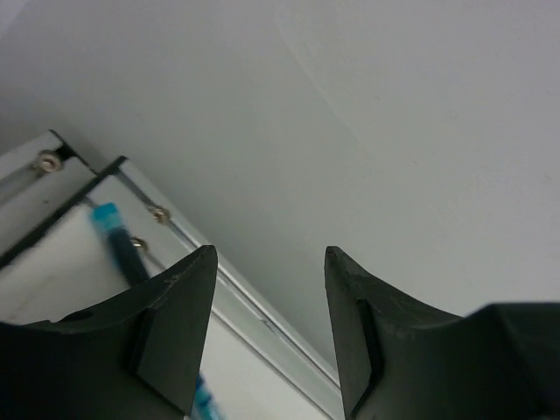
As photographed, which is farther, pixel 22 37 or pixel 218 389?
pixel 22 37

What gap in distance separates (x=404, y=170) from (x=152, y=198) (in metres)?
0.151

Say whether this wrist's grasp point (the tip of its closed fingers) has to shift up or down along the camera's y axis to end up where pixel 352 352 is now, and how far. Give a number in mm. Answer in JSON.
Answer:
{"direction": "down", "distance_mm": 20}

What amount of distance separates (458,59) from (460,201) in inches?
3.39

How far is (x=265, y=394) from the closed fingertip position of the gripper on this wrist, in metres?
0.086

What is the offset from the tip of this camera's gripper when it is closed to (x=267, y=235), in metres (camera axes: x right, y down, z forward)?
(-0.005, -0.001, 0.098)

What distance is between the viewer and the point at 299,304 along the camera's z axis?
0.282 m

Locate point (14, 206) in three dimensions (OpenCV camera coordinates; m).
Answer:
(-0.129, -0.004, 0.162)

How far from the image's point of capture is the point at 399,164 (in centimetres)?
20.5

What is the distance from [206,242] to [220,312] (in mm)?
46

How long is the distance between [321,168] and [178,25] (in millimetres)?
111

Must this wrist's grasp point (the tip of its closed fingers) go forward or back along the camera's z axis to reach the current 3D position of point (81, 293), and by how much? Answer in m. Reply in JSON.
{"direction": "back", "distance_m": 0.026}

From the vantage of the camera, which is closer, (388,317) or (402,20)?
(388,317)

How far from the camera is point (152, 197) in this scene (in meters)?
0.200

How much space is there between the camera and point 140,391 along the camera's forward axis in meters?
0.073

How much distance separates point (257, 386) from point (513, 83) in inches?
8.06

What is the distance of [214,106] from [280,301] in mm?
163

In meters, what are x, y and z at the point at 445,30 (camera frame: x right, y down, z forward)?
(0.079, -0.089, 0.164)

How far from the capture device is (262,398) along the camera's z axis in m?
0.178

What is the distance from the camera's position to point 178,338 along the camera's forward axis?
0.318ft

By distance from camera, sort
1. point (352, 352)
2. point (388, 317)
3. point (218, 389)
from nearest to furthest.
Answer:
point (388, 317), point (352, 352), point (218, 389)

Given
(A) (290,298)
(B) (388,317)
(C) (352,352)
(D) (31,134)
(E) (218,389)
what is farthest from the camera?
(A) (290,298)

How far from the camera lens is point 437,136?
0.633 ft

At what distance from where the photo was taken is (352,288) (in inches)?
3.66

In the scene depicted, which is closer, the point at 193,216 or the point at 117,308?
the point at 117,308

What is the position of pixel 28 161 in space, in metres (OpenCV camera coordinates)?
(-0.134, -0.028, 0.178)

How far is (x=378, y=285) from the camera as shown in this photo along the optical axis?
95 millimetres
